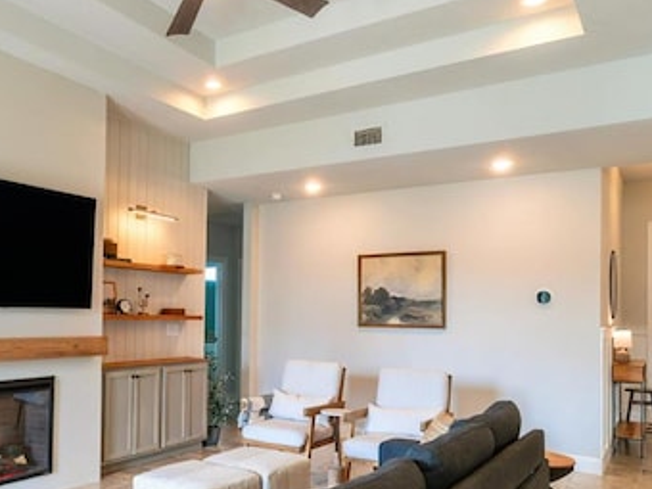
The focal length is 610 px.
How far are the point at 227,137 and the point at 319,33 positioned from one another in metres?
1.82

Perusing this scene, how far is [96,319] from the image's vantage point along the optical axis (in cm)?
446

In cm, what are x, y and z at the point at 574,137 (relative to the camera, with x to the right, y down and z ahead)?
(170, -73, 471)

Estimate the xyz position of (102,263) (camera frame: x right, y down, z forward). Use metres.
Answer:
(-1.76, 0.15, 4.59)

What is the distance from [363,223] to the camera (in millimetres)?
6653

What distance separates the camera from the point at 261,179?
232 inches

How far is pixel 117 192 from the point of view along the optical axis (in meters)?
5.22

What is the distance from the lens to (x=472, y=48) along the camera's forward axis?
4.31m

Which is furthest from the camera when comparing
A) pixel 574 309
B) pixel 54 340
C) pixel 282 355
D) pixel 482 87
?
pixel 282 355

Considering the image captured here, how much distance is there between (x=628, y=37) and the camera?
403cm

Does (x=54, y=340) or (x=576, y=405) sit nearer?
(x=54, y=340)

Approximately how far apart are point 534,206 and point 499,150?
1.11m

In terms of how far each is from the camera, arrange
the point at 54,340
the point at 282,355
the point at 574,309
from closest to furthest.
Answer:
1. the point at 54,340
2. the point at 574,309
3. the point at 282,355

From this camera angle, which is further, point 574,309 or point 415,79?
point 574,309

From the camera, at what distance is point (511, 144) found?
4.88 metres

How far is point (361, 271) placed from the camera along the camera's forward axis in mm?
6568

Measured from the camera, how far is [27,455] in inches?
154

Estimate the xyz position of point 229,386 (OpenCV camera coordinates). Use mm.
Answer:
(-1340, 1952, 8139)

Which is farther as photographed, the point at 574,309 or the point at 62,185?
the point at 574,309

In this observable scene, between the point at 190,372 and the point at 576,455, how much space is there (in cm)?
347

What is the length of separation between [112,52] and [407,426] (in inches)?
139

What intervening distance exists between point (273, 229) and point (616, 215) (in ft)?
12.0

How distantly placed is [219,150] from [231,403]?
9.34ft
